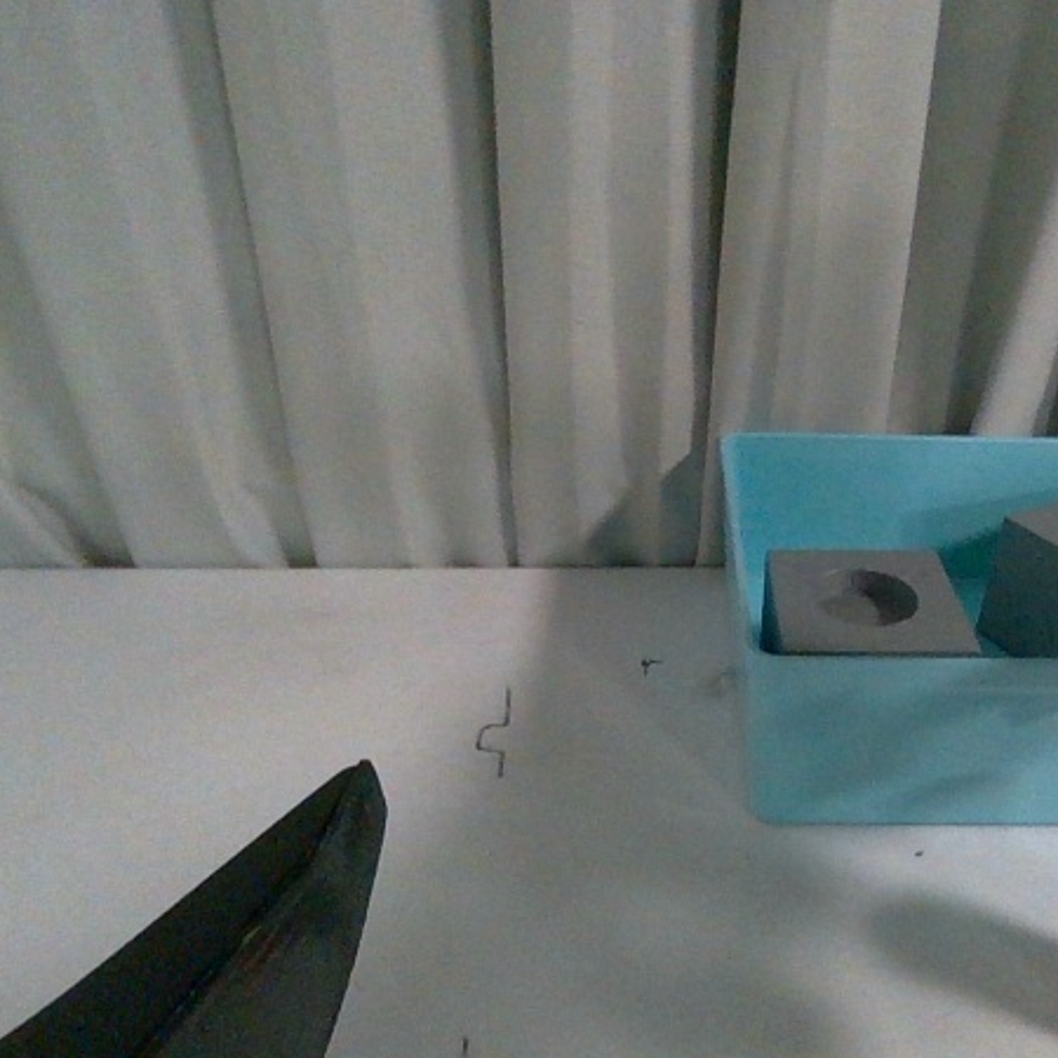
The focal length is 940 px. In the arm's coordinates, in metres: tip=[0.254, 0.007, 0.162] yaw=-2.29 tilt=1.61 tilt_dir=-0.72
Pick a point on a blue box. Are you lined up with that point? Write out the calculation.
Blue box: pixel (967, 732)
Where the gripper would land if lowered vertically: below the image
Gap right in the image ≈ 0.130 m
Gap up in the image ≈ 0.244 m
Image right, in the arm's axes = (cos(yaw), sin(yaw)) = (cos(-2.29), sin(-2.29)) = (-0.659, -0.752)
Image up, in the arm's axes = (-sin(yaw), cos(yaw)) = (0.752, -0.659)
Move = gap right × image right + gap up × image up = 0.130 × (-0.659, -0.752) + 0.244 × (0.752, -0.659) = (0.098, -0.259) m
Goal = tip + move = (0.254, 0.007) + (0.098, -0.259) = (0.352, -0.252) m
Length of the move = √(0.098² + (-0.259)²) = 0.277 m
Lined up (within 0.02 m)? 0.277 ≥ 0.02, so no
